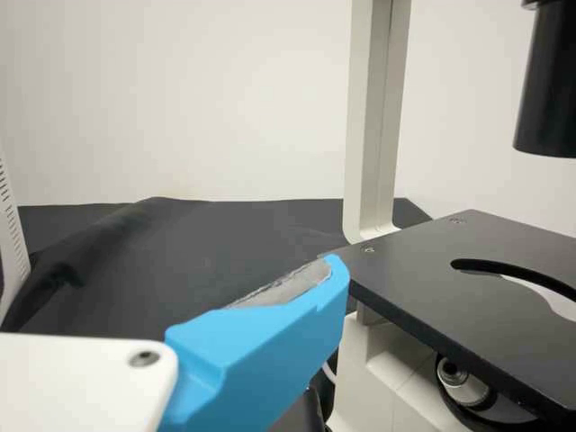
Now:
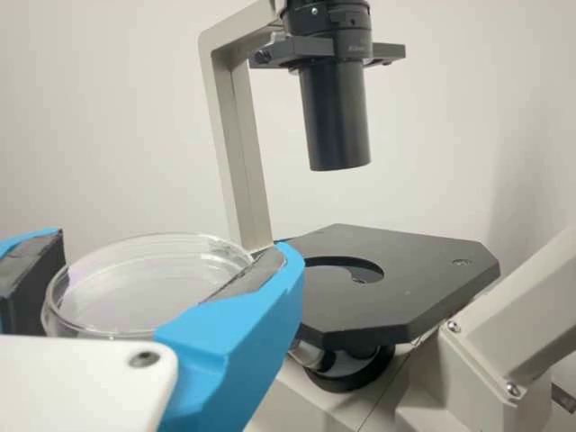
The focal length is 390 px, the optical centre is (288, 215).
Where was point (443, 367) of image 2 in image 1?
out of view
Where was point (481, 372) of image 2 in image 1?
out of view
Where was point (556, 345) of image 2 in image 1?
out of view
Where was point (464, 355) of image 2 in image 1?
out of view
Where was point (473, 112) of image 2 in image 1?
out of view
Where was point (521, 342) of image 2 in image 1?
out of view
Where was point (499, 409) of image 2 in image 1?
out of view
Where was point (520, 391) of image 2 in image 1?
out of view
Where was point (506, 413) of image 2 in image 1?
out of view
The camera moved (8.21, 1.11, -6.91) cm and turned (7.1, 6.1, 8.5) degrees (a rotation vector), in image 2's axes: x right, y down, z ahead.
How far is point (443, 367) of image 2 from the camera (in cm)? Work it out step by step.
In image 1: out of view, so can't triangulate
Depth ≈ 23.4 cm
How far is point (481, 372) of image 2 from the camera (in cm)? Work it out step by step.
In image 1: out of view, so can't triangulate
Depth ≈ 21.6 cm
